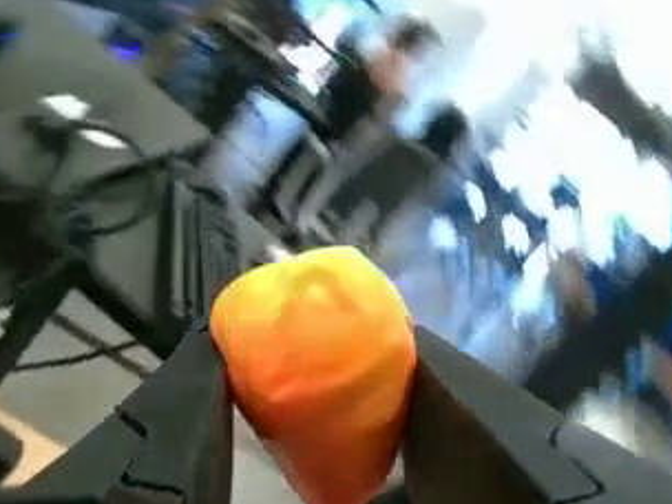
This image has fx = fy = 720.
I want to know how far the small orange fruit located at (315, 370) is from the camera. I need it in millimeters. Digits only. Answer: 91
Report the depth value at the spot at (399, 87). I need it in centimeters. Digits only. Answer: 366.7
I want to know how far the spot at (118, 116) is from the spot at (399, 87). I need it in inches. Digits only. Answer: 107.0
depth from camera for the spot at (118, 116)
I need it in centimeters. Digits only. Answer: 110.4
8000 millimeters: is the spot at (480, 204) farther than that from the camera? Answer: no
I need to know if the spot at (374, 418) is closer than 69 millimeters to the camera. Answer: no
